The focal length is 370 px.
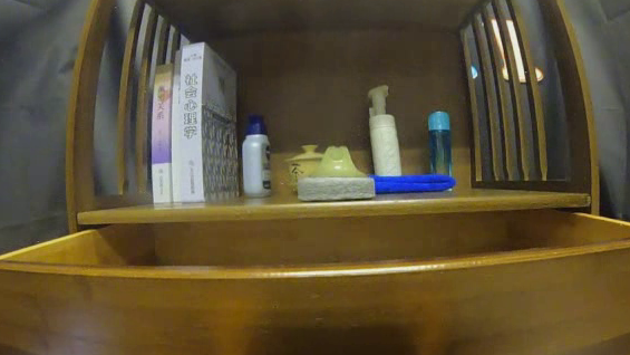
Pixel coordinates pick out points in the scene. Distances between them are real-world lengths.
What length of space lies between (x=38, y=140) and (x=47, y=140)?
1.10 inches

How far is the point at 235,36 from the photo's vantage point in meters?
0.671

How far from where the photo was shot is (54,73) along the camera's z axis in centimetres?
82.3

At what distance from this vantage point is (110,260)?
329 mm

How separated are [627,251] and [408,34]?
649 millimetres

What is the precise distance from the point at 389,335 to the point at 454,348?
0.032 m

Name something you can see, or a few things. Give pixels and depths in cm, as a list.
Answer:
- countertop (495,202): 30.0 cm

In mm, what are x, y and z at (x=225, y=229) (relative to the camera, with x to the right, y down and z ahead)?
(-105, 68, 417)

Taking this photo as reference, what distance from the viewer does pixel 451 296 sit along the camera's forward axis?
133mm

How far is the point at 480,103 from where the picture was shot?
1.991ft

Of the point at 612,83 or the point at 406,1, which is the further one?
the point at 612,83

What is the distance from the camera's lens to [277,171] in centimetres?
65.2

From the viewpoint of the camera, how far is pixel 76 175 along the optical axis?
0.328 m

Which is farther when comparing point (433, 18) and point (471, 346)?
point (433, 18)

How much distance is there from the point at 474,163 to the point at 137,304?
2.041ft

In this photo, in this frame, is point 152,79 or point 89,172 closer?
point 89,172

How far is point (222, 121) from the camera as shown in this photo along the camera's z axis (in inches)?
21.19

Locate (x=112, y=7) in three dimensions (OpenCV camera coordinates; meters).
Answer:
(-0.258, -0.262, 0.367)
